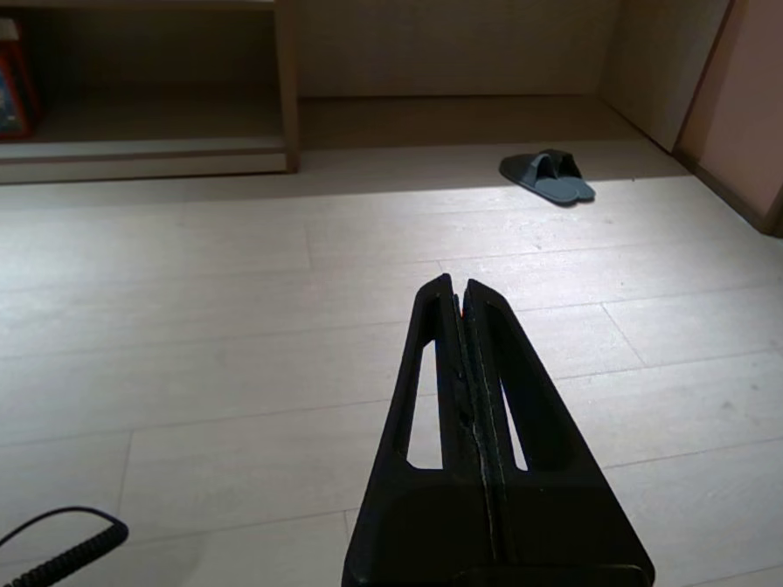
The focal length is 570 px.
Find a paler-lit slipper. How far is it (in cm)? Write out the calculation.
Location: (528, 169)
Endpoints: (508, 157), (578, 193)
Apparent size = sqrt((578 - 508)^2 + (193 - 157)^2) = 79 px
Real size: about 23.4 cm
Distance = focal length * real size / apparent size = 570 * 23.4 / 79 = 168.8 cm
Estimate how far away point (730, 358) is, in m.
1.097
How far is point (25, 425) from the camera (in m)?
0.871
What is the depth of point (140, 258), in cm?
121.5
